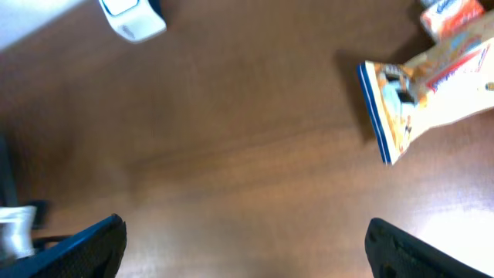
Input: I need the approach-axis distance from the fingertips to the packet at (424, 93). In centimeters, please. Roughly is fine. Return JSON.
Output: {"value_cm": 22}
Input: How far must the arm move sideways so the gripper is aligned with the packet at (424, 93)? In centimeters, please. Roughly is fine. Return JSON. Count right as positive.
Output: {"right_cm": 21}
